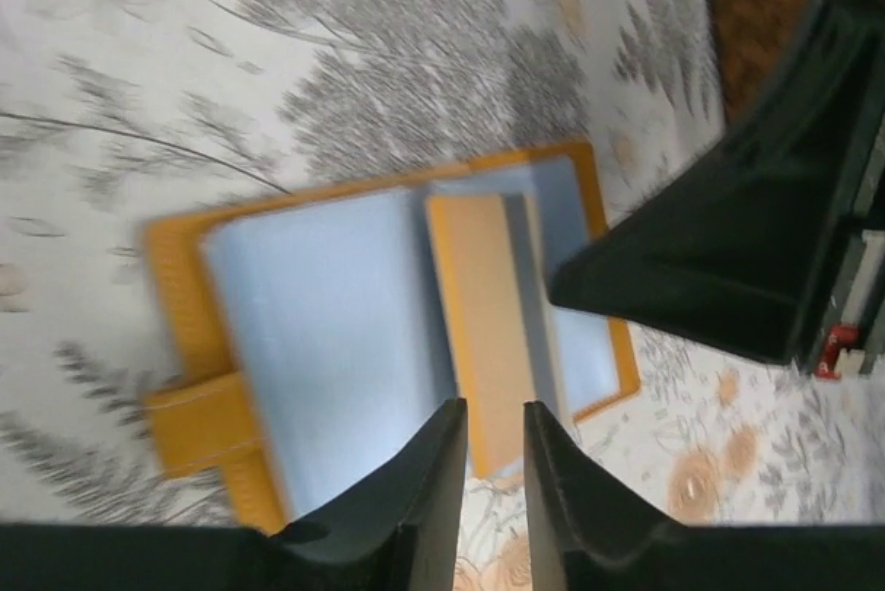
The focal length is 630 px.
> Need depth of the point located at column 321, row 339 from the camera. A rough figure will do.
17cm
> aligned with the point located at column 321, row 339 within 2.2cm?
no
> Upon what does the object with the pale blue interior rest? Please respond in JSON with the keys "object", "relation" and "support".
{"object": "object with the pale blue interior", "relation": "on", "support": "surface with a leaf and flower pattern"}
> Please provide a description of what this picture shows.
Dark gripper jaws are positioned over a rectangular, orange-edged object with a pale blue interior and an upright tan and grey part, which lies on a white surface patterned with leaves and flowers.
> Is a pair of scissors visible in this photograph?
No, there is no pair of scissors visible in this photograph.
